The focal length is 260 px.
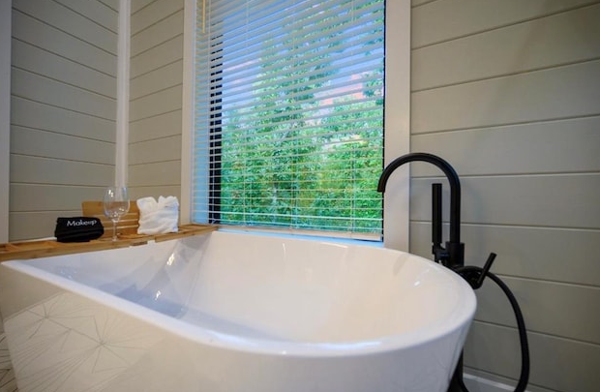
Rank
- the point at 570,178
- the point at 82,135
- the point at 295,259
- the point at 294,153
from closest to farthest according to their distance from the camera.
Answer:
the point at 570,178 → the point at 295,259 → the point at 294,153 → the point at 82,135

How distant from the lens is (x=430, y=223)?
3.63 feet

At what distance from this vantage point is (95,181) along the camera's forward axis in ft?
6.63

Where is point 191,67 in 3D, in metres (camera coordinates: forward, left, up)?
(1.80, 0.77, 0.90)

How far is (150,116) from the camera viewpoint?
2007 millimetres

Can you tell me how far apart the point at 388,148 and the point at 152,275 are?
1470mm

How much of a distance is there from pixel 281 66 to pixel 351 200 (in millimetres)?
892

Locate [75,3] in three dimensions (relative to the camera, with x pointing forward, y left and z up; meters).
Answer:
(1.89, 1.67, 1.43)

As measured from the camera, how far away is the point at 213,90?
1.75 meters

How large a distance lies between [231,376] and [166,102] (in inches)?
79.6

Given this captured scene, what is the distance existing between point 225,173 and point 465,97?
143cm

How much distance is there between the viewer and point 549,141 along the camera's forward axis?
2.99ft

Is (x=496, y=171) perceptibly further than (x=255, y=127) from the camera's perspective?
No

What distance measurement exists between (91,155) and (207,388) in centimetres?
225

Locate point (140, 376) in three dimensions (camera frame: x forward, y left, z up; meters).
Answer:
(0.49, 0.31, -0.35)

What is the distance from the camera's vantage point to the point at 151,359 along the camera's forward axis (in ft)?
1.54

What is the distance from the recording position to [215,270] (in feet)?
4.87

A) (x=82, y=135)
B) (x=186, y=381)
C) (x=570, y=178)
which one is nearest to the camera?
(x=186, y=381)

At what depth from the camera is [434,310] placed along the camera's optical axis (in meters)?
0.65

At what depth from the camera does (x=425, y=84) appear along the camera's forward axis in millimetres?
1115

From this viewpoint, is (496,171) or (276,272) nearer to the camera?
(496,171)

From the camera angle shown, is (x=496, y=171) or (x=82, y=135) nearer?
(x=496, y=171)

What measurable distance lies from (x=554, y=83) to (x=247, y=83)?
1.45m
